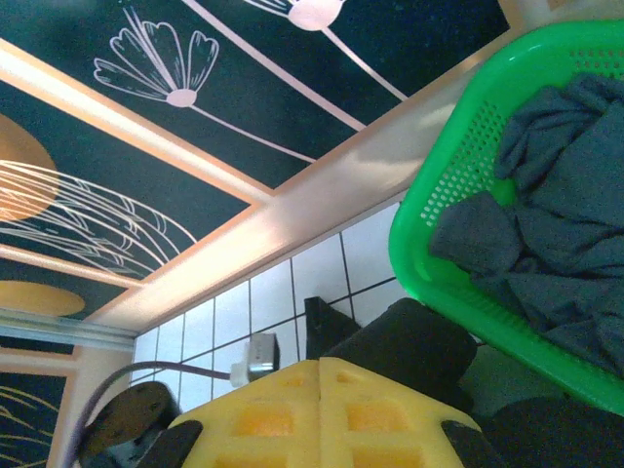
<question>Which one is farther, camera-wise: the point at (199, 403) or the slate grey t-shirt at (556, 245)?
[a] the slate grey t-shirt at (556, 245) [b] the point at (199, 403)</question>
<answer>[b]</answer>
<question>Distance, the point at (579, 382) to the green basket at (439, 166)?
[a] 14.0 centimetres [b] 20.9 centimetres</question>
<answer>[b]</answer>
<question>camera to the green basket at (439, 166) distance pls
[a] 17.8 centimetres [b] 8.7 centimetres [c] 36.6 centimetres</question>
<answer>[c]</answer>
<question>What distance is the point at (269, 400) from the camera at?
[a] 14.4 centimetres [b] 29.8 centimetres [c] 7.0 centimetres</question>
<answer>[c]</answer>
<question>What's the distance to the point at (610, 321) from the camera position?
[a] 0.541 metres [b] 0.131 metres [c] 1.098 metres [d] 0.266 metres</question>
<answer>[d]</answer>
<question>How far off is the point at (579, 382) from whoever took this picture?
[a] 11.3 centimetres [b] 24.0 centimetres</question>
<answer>[b]</answer>
